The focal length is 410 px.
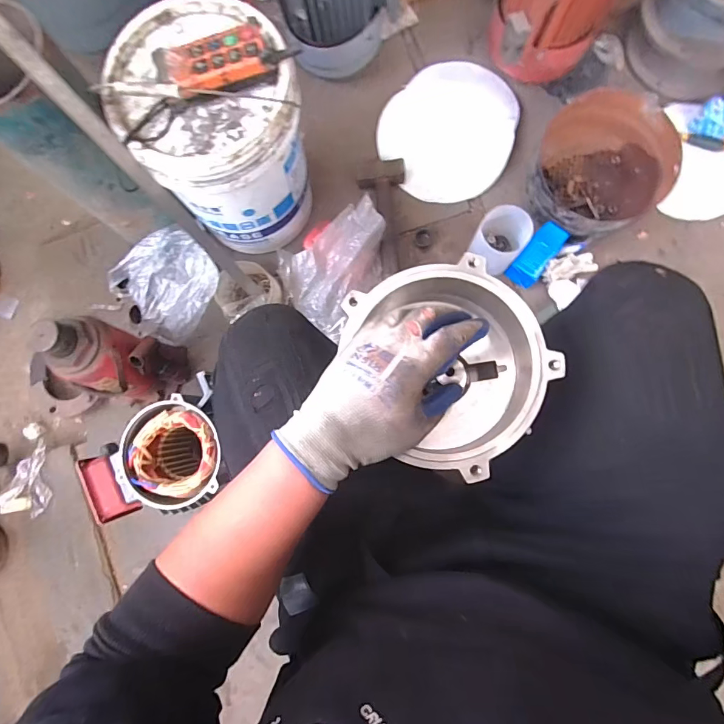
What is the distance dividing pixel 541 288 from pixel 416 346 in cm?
62.6

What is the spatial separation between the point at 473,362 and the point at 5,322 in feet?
3.477

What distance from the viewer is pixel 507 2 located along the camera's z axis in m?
0.818

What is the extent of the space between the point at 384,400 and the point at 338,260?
553mm

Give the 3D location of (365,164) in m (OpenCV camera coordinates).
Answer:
(0.007, -0.428, 0.905)

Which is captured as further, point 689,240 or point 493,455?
point 689,240

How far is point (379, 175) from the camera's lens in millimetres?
887

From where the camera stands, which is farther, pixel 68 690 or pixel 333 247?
pixel 333 247

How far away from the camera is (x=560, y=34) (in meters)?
0.810

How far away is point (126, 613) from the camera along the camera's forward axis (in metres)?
0.283

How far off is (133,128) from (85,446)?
64.0 centimetres

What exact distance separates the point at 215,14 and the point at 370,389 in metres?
0.688

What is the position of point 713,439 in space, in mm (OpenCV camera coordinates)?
(340, 76, 398)

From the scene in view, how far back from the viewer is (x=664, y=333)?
41.7 cm

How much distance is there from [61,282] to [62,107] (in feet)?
1.790

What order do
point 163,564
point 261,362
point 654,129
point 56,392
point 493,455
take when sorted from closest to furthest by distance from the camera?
point 163,564 < point 493,455 < point 261,362 < point 654,129 < point 56,392

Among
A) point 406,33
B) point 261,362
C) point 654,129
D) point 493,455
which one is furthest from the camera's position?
point 406,33

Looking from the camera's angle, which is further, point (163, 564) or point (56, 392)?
point (56, 392)

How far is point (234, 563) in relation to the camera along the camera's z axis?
29.0cm

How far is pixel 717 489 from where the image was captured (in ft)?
1.271

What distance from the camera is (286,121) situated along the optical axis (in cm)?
62.5

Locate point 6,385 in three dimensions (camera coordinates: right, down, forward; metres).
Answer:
(-0.815, 0.056, 0.914)

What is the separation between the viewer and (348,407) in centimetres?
30.8
